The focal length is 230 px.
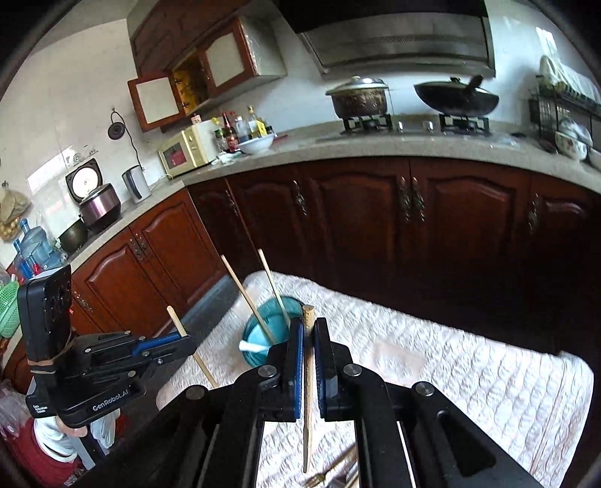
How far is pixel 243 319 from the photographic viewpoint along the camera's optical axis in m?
0.524

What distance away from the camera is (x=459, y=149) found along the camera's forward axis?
1.483 feet

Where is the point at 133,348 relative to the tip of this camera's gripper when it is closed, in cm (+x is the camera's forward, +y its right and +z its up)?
(2.4, -14.9, -3.5)

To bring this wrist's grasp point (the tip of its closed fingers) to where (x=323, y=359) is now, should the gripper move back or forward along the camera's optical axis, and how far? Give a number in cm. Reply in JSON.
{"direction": "back", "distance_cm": 4.3}

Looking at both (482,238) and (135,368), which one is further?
(482,238)

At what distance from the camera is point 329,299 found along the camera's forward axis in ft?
1.526

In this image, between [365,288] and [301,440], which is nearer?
[301,440]

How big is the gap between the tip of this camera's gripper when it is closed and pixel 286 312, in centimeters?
24.8

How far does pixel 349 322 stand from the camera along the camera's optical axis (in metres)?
0.421

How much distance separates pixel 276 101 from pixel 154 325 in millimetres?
1548

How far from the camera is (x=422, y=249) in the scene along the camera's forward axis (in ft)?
2.410

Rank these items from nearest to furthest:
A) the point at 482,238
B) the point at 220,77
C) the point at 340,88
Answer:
the point at 482,238 → the point at 340,88 → the point at 220,77

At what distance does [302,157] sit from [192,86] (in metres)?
1.277

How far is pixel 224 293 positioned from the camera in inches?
59.64

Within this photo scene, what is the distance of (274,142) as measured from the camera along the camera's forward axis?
1118mm

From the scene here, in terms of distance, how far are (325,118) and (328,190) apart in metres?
0.645

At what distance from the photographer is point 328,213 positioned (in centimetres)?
85.2

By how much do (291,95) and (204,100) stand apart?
715mm

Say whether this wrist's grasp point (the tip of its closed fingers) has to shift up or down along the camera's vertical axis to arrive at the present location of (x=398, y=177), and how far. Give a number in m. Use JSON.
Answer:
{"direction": "up", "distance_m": 0.309}

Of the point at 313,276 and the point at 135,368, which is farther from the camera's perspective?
the point at 313,276

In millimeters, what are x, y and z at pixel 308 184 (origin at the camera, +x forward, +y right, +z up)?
(812, 20, 303)

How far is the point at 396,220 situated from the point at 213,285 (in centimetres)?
125.0

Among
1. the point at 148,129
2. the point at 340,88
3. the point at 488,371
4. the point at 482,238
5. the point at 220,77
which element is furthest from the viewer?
the point at 148,129

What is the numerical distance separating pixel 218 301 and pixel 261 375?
1506 millimetres

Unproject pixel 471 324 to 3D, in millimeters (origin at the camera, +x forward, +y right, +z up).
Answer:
(794, 738, -249)

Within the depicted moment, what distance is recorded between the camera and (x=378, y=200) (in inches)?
28.08

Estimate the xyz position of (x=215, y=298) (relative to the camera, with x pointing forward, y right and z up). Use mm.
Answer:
(1499, -599, -212)
